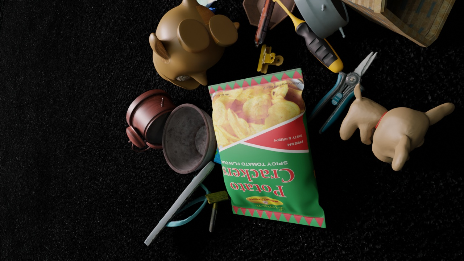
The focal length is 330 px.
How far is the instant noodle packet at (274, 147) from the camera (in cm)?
57.1
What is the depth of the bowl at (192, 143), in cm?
71.0
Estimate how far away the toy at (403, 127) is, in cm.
44.8
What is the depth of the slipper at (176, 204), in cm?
71.2
